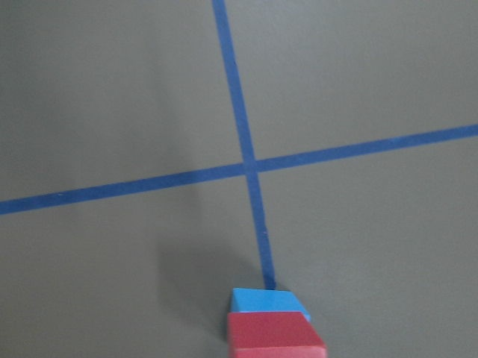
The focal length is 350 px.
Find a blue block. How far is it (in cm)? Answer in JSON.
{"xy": [248, 300], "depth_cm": 25.5}
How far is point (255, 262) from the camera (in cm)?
28.1
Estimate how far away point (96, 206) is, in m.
0.27
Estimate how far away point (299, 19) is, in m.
0.28
